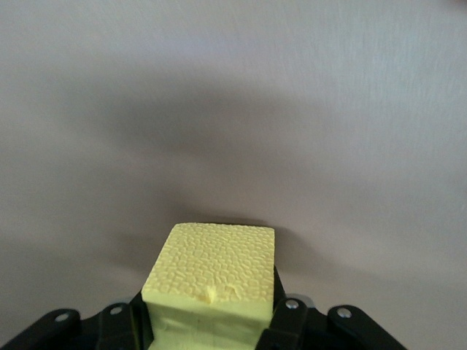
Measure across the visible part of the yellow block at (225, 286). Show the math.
True size ≈ 5.4 cm
Edges: (144, 286), (273, 286)
Apparent size = 273 − 144 = 129 px
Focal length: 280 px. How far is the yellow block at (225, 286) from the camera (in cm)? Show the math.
Distance = focal length × true size / apparent size = 280 × 5.4 / 129 = 11.7 cm
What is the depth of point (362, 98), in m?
0.145
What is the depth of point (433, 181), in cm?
15.1
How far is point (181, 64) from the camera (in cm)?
15.4
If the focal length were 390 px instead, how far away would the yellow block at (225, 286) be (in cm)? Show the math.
Distance = focal length × true size / apparent size = 390 × 5.4 / 129 = 16.3 cm
